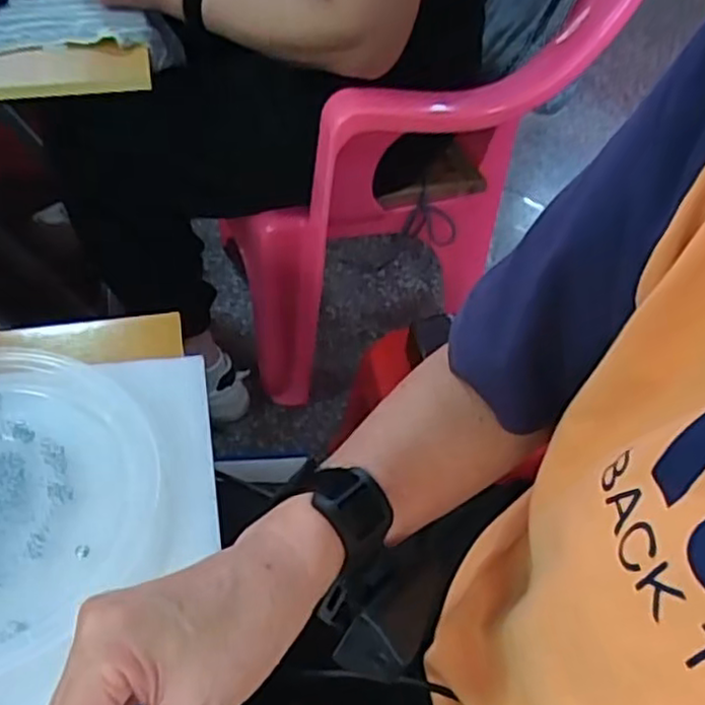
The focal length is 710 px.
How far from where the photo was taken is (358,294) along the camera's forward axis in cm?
129.8

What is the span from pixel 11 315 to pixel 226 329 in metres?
0.349

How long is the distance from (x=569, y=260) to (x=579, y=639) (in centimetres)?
16.3

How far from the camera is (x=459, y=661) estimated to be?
0.413 metres

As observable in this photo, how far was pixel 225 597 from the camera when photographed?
10.64 inches

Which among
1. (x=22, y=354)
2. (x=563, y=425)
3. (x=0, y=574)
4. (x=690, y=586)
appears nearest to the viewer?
(x=690, y=586)

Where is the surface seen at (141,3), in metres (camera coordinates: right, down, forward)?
(-0.227, -0.365, 0.790)

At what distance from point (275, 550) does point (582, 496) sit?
13.7 centimetres

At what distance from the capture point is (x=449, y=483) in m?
0.376

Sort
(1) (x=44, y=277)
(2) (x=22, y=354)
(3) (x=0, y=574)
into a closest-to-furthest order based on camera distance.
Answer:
(3) (x=0, y=574), (2) (x=22, y=354), (1) (x=44, y=277)

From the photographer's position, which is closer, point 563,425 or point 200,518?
point 563,425

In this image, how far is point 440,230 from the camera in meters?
0.999

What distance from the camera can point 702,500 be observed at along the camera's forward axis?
0.794 feet

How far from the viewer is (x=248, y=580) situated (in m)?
0.280

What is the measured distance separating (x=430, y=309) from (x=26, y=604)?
99.6 centimetres

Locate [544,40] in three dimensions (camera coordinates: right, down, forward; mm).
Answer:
(230, -375, 947)

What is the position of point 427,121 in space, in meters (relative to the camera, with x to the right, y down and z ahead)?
(0.078, -0.245, 0.815)

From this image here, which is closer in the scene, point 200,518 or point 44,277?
point 200,518

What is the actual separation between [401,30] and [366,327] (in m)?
0.556

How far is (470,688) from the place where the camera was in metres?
0.395

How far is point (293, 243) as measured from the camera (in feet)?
3.133

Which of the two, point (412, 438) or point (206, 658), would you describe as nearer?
point (206, 658)

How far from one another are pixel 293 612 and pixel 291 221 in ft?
2.319
